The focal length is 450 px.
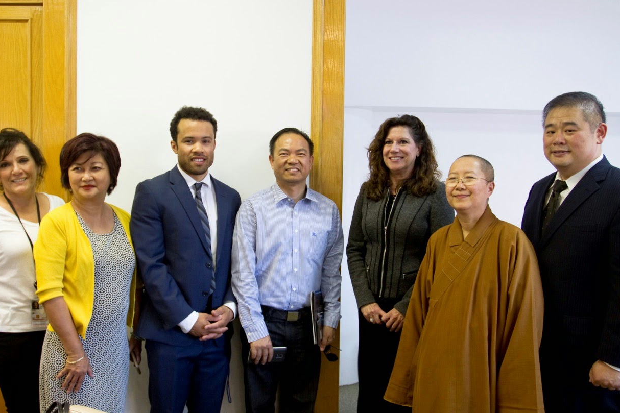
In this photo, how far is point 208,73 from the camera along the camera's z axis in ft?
7.71

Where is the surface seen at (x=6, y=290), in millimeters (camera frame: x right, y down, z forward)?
(-1255, 349, 1854)

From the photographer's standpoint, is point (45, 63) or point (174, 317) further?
point (45, 63)

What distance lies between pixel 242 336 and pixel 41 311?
2.86 ft

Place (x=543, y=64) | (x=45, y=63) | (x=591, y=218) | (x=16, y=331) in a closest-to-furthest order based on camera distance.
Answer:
1. (x=591, y=218)
2. (x=16, y=331)
3. (x=45, y=63)
4. (x=543, y=64)

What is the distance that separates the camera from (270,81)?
2360 millimetres

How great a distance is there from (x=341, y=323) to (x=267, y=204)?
1.79 meters

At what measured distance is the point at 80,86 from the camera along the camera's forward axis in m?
2.33

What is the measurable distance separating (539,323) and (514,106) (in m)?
2.48

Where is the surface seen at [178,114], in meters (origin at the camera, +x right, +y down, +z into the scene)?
(-0.60, -0.42, 2.04)

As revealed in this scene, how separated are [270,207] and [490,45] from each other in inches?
96.9

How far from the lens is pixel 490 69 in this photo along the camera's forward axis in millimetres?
3502

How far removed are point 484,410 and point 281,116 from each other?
5.35ft

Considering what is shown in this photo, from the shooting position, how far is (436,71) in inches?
138

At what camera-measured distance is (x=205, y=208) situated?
2.07m

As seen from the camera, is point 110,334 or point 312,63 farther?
point 312,63

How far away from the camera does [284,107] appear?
93.2 inches

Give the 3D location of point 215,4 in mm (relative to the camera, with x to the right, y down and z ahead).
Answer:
(-494, -1058, 2335)

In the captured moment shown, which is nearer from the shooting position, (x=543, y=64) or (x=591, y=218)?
(x=591, y=218)

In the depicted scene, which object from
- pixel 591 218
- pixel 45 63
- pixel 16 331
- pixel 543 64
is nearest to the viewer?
pixel 591 218

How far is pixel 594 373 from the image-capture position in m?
1.49

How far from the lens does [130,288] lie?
1927 millimetres

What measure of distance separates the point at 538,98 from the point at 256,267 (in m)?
2.75
